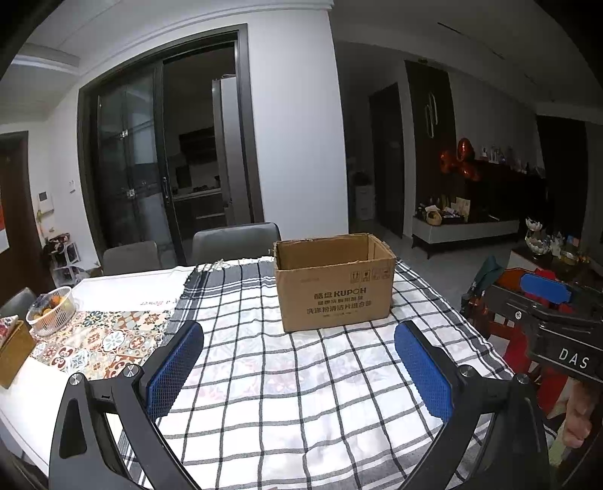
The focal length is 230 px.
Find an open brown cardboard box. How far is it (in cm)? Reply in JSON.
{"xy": [334, 286], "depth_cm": 42.8}
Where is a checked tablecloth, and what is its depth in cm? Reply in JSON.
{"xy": [283, 384], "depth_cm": 34.9}
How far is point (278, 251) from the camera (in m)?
0.542
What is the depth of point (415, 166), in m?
2.274
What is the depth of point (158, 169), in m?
1.414
